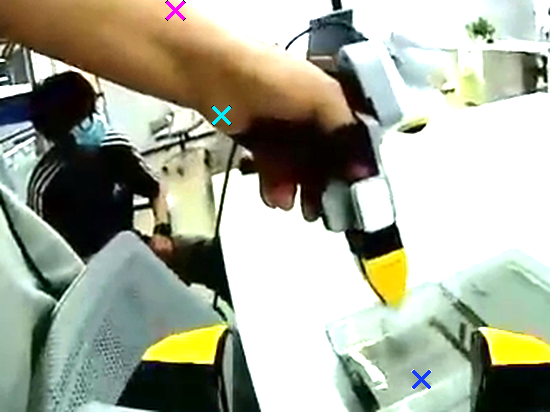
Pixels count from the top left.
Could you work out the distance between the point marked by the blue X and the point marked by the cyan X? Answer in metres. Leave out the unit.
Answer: 0.267
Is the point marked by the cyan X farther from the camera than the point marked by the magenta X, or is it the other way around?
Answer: point marked by the cyan X
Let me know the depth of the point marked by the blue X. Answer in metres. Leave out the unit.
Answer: 0.260
